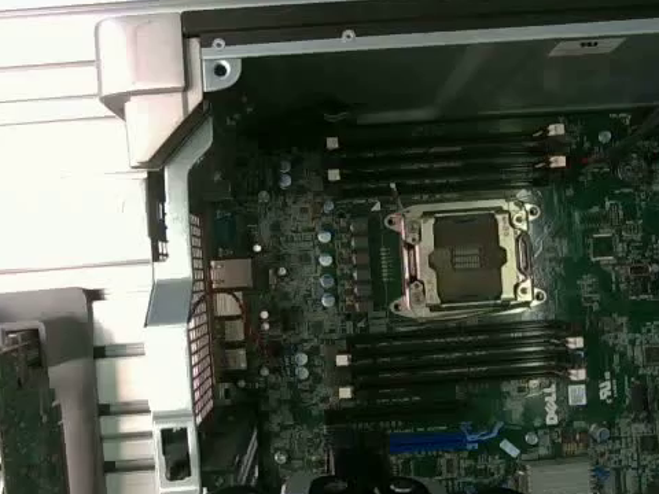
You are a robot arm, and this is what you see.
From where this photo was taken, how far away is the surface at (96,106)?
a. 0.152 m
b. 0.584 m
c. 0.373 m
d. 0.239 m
c
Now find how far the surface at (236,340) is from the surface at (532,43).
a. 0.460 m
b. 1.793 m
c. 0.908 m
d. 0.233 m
d
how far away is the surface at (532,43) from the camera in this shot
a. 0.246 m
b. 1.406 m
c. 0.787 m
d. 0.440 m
a
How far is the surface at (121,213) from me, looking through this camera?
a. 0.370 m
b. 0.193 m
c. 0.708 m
a
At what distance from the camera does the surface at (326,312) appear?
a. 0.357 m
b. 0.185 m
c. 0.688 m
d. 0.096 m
a
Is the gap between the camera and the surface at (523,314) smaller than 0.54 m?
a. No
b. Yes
b
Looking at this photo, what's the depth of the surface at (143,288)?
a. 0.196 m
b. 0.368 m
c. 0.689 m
b
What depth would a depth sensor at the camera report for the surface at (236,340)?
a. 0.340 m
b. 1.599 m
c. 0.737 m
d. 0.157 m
a
